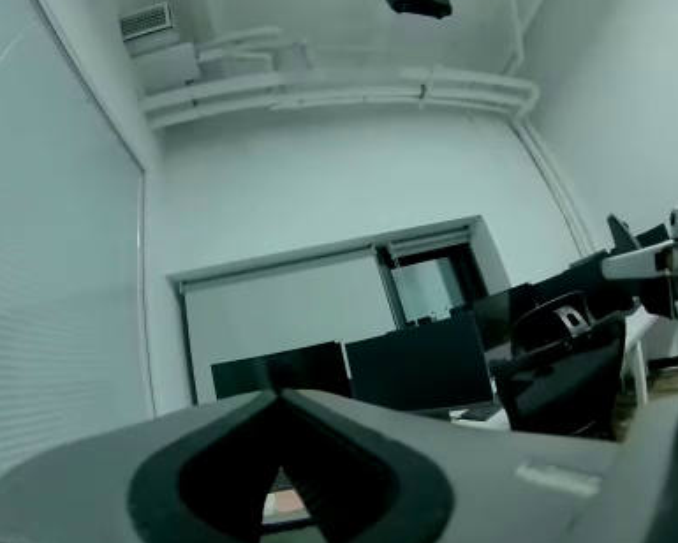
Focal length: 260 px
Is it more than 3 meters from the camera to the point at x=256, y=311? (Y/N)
N
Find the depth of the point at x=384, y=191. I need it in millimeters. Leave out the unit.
1780
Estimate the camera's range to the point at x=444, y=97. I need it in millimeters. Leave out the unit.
2004
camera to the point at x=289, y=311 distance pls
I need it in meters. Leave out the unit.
1.541
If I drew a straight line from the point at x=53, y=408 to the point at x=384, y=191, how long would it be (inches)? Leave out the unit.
76.9
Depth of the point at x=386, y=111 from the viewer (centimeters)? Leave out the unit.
208.1
